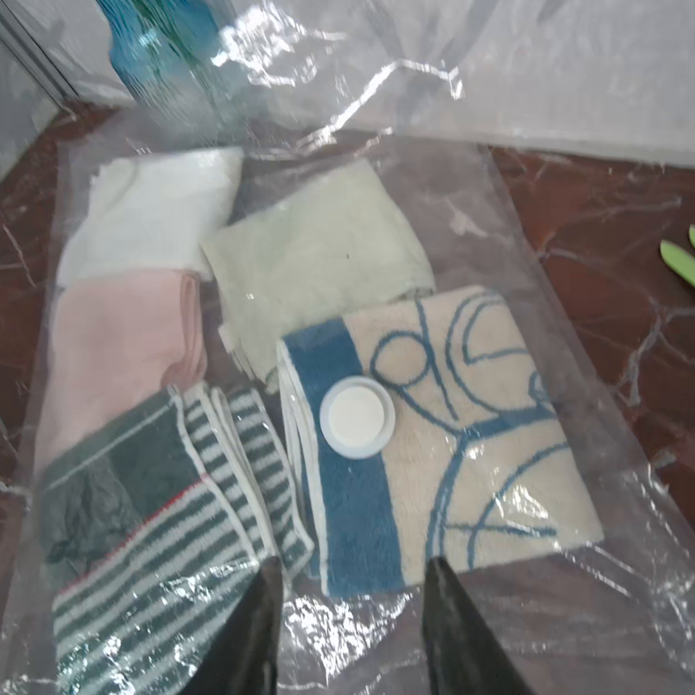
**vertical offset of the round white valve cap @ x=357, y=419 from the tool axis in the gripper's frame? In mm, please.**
down: 84 mm

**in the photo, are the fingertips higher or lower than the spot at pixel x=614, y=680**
higher

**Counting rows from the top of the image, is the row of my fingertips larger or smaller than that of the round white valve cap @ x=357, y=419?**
larger

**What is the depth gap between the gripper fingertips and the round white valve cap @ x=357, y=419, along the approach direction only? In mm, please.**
175 mm

